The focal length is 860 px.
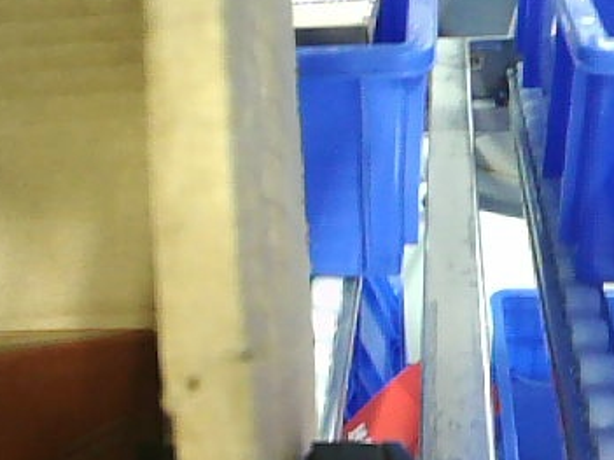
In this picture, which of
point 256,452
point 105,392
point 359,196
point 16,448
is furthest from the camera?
point 359,196

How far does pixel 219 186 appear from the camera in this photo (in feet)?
0.235

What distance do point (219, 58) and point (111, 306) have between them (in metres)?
0.202

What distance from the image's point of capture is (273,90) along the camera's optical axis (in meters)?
0.114

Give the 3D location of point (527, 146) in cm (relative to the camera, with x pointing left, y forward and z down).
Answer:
(-19.5, 78.2, -7.4)

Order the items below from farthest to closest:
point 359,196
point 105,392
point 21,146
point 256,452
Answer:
point 359,196, point 21,146, point 105,392, point 256,452

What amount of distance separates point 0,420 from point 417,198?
1.719 ft

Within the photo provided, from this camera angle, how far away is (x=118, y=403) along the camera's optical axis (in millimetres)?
166

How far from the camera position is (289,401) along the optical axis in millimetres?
99

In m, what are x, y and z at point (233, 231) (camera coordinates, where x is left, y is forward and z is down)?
(0.006, 0.072, 0.000)

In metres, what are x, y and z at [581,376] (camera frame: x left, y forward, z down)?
(-0.166, 0.531, 0.090)

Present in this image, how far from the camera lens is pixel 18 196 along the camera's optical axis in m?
0.259

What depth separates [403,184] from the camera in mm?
586

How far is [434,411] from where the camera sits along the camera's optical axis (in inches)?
20.49

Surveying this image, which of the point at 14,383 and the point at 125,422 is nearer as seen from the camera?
the point at 14,383

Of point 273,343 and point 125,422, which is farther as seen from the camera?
point 125,422

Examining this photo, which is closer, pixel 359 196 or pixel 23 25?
pixel 23 25

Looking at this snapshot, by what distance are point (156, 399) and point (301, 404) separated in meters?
0.086

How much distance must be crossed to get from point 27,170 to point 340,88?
0.297 meters

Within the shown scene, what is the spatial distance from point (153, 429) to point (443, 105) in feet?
2.379

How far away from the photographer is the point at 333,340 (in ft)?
2.049

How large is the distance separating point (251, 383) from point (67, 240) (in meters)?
0.203

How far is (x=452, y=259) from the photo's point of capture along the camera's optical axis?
0.645 m
